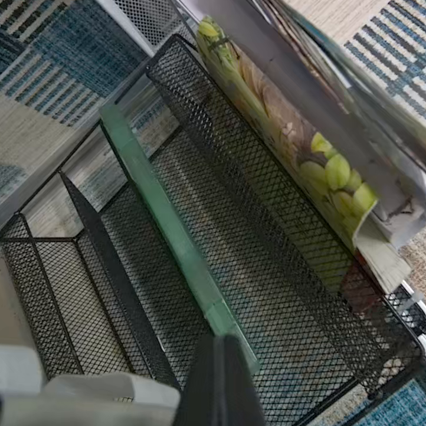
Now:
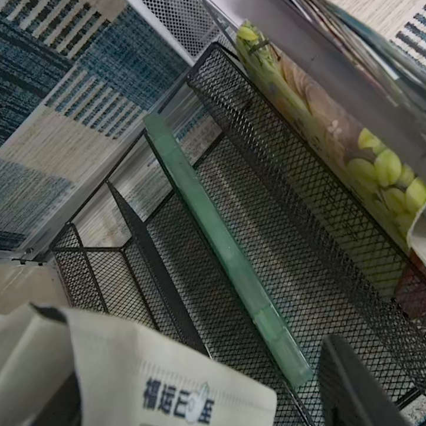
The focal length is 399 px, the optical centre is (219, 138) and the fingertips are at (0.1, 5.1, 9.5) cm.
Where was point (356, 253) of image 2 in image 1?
[306, 250]
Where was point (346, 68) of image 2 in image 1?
[302, 72]
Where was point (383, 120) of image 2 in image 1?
[335, 125]
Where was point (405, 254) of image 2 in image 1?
[350, 252]
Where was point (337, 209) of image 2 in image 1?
[290, 207]
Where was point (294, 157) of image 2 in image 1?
[251, 154]
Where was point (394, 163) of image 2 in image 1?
[343, 168]
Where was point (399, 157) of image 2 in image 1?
[348, 162]
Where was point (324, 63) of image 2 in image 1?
[282, 65]
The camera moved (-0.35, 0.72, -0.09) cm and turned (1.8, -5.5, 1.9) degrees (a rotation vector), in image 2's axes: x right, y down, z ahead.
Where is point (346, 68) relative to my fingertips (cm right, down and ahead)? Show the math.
In image 1: (302, 72)
Lens distortion: small
Without the rotation = (302, 72) rotated by (-1.8, 5.5, -1.9) degrees = (340, 80)
Shift in y = 80 - 68 = 12 px
Pixels from centre = 80 - 138 = -58 px
Depth = (focal length * move down - pixels from centre * move ahead) / shift = (399 * 0.72 - (-58) * (-0.09)) / 12 = (287.28 - 5.22) / 12 = 282.06 / 12 = 23.5 cm
Right of the camera ≈ 7.5 cm
Down from the camera ≈ -3.9 cm
Offset = (right, down, depth) - fingertips = (7.5, -3.9, 23.5) - (0.1, 5.1, 9.5) = (7.4, -9.0, 14.0) cm
If I closed now, would that point be between the fingertips? no
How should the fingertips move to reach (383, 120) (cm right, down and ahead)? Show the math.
In image 1: (335, 125)
Lens distortion: small, but non-square pixels can throw off triangulation
Estimated depth ≈ 22.5 cm
Right of the camera = (x - centre x) * depth / focal length = (383 - 219) * 22.5 / 399 = 9.2 cm
Down from the camera = (y - centre y) * depth / focal length = (120 - 138) * 22.5 / 399 = -1.0 cm
Offset = (right, down, depth) - fingertips = (9.2, -1.0, 22.5) - (0.1, 5.1, 9.5) = (9.1, -6.1, 13.0) cm
If I closed now, would that point be between the fingertips? no
